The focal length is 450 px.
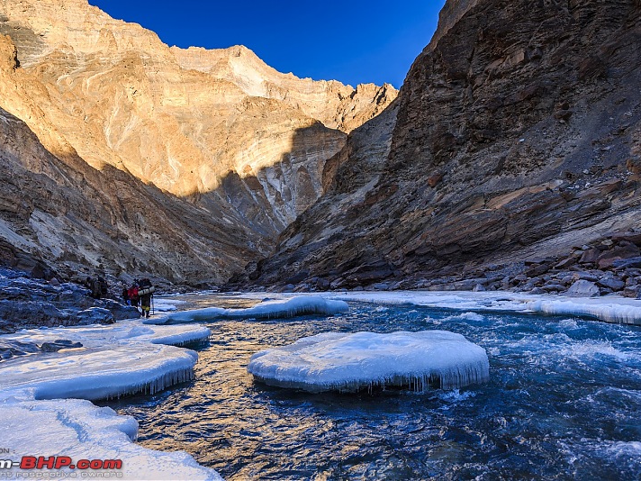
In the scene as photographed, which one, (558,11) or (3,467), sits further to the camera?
(558,11)

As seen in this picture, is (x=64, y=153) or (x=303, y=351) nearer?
(x=303, y=351)

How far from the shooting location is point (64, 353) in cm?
961

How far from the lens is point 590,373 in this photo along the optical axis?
8.35 m

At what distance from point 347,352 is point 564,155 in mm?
30847

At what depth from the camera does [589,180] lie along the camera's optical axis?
96.9ft

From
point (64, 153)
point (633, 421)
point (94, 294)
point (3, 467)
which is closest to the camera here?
point (3, 467)

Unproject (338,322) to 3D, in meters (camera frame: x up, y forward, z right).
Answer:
(-3.15, 17.12, 0.71)

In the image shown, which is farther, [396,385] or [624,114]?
[624,114]

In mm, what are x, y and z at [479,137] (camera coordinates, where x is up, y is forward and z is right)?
(9321, 40675, 14371)

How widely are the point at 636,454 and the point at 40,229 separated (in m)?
49.1

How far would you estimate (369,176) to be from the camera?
58.5 metres

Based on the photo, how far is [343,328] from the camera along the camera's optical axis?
15562 mm

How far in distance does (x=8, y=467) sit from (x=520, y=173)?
35495 mm

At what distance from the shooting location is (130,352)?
373 inches

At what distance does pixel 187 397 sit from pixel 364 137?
6095cm

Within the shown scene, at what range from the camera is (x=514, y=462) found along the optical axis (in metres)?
5.18

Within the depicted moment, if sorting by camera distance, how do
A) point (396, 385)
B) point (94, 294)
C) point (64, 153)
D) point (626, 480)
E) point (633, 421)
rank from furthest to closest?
point (64, 153)
point (94, 294)
point (396, 385)
point (633, 421)
point (626, 480)

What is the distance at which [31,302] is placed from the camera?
15433 mm

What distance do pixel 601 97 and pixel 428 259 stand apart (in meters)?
18.8

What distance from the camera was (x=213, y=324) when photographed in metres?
17.9

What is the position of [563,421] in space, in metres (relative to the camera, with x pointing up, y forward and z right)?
(-2.51, 6.28, 3.38)

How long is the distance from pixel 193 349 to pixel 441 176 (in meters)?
33.0
